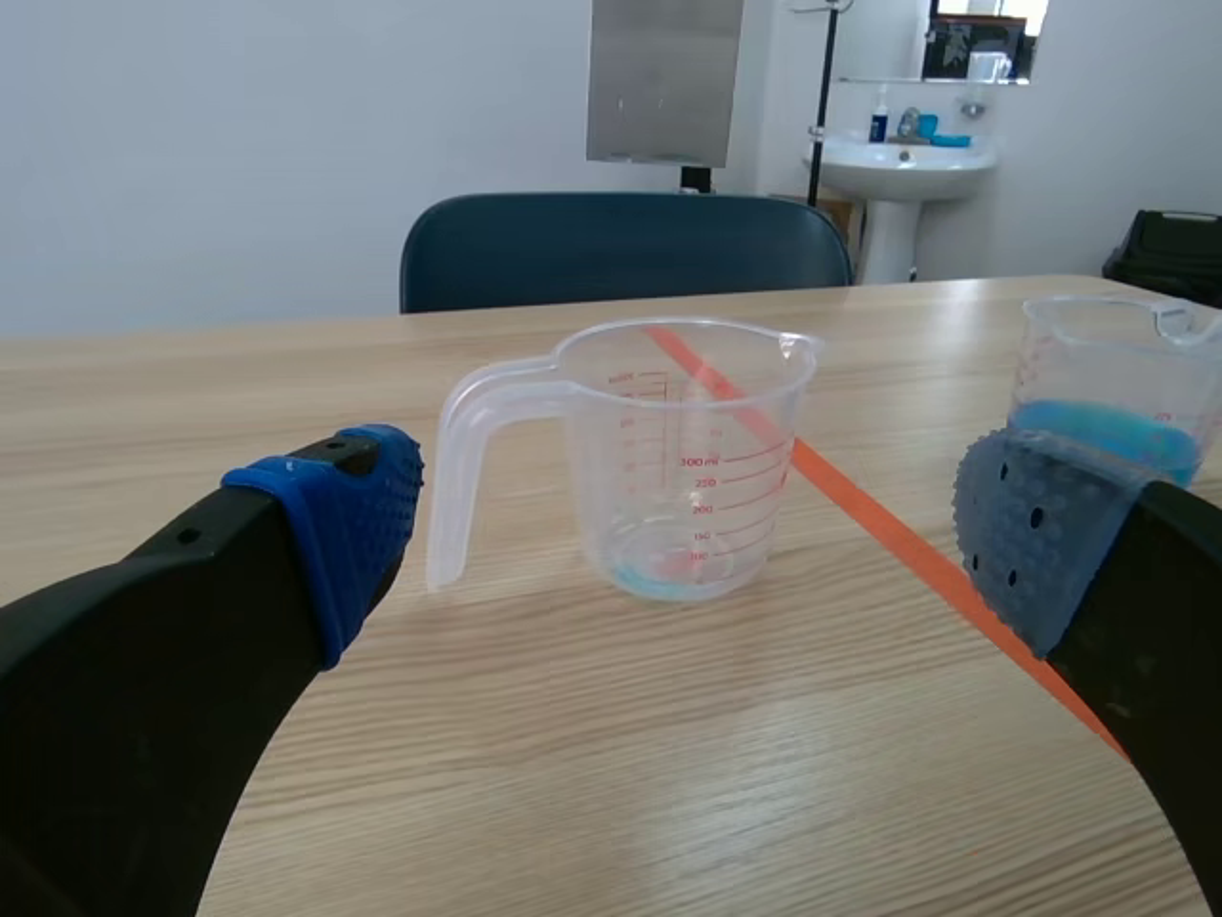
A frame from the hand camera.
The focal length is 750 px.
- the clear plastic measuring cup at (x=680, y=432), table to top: 8.7 centimetres
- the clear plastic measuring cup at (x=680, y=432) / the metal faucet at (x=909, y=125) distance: 228.3 centimetres
